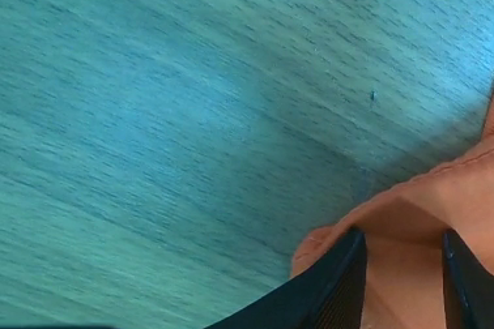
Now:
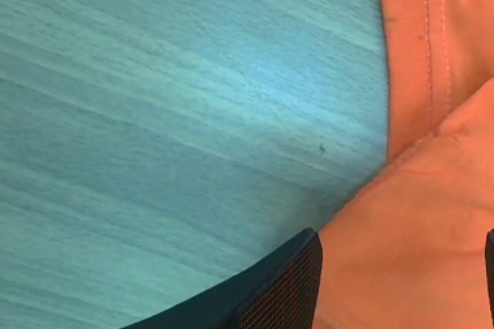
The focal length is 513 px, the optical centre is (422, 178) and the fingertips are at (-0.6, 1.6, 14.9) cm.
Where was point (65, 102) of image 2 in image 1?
out of view
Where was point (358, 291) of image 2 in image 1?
[412, 302]
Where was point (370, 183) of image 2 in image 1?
[447, 162]
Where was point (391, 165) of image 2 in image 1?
[489, 141]
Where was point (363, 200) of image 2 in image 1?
[431, 183]
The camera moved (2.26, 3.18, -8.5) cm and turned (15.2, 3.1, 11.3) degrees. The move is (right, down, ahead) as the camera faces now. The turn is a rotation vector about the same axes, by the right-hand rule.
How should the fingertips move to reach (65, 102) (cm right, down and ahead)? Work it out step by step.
Same point in image 1: out of view, so can't triangulate
Depth ≈ 19.8 cm
Right of the camera = (x − centre x) × depth ÷ focal length = (65 − 422) × 19.8 ÷ 513 = -13.8 cm
Down from the camera = (y − centre y) × depth ÷ focal length = (102 − 178) × 19.8 ÷ 513 = -2.9 cm
Offset = (right, down, depth) − fingertips = (-13.8, -2.9, 19.8) − (-0.6, 1.6, 14.9) = (-13.2, -4.5, 4.9) cm
Would closing now pinch that exact spot? no
